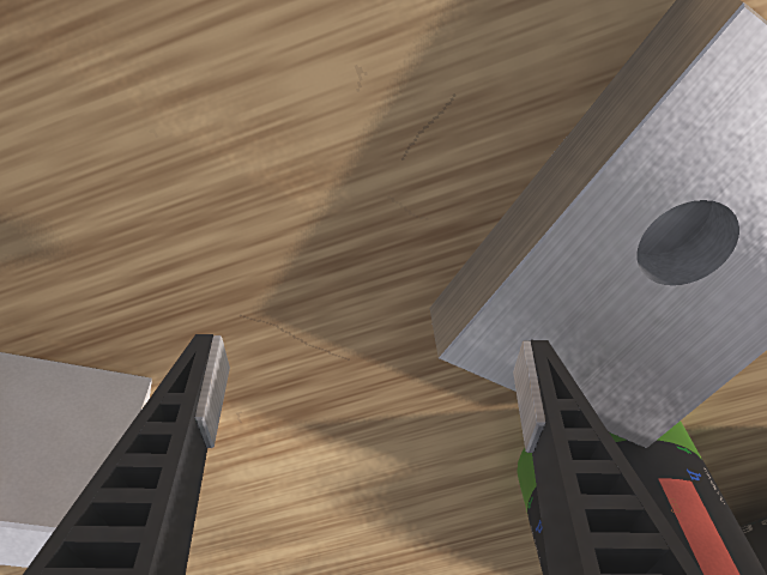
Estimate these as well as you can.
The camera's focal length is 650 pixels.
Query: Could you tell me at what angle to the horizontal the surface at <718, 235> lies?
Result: roughly 90 degrees
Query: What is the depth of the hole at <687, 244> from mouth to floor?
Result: roughly 13 mm
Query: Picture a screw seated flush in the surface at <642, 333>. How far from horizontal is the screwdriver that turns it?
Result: roughly 90 degrees
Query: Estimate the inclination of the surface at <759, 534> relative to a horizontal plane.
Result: roughly 55 degrees
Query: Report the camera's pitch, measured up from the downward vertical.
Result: roughly 36 degrees
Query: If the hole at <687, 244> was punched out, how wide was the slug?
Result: roughly 21 mm
